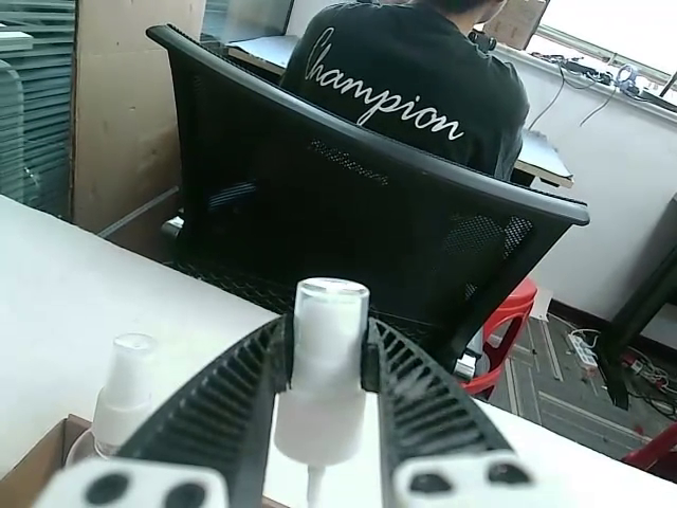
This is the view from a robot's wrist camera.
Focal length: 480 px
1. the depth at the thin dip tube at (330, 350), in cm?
Close to 13.0cm.
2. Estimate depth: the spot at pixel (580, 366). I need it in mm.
About 1944mm from the camera.
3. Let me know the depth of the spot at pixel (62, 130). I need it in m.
Roughly 0.989m from the viewpoint.
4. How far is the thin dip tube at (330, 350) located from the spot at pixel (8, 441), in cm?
My estimate is 28.3cm.
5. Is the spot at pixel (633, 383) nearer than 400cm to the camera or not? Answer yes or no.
yes
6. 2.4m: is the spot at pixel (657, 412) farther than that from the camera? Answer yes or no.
no
